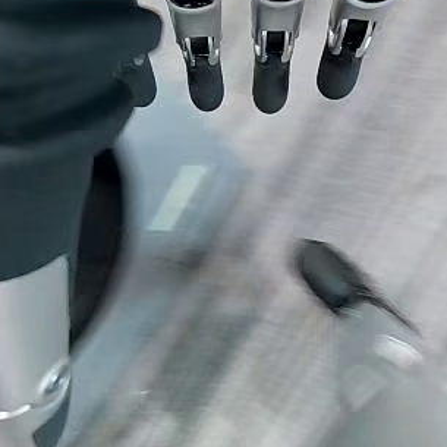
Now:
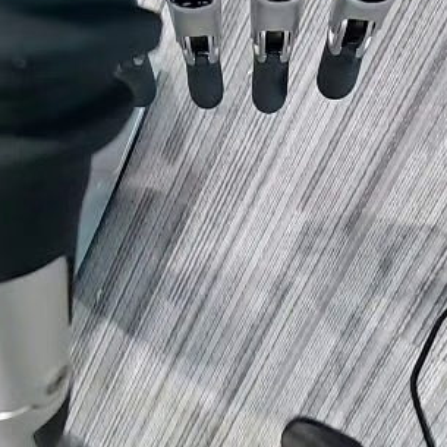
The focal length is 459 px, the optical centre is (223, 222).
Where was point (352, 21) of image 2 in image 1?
on the gripper
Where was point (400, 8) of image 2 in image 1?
out of view
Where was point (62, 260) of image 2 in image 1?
on the gripper
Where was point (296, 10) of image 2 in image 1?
on the gripper
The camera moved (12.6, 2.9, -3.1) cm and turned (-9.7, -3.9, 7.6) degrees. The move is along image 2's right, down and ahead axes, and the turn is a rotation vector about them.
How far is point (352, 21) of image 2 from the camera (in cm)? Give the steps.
In image 1: it moves with the camera, so can't triangulate
Depth ≈ 13.9 cm
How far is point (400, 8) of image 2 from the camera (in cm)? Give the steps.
In image 1: out of view, so can't triangulate
Depth ≈ 58.7 cm
